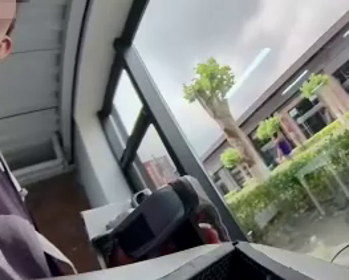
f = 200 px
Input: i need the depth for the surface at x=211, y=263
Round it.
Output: It's about 3 inches away.
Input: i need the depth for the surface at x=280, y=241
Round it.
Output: It's about 35 inches away.
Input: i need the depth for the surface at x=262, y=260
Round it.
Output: It's about 3 inches away.
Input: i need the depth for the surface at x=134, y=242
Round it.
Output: It's about 6 inches away.
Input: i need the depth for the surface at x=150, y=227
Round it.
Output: It's about 6 inches away.
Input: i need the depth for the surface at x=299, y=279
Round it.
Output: It's about 2 inches away.
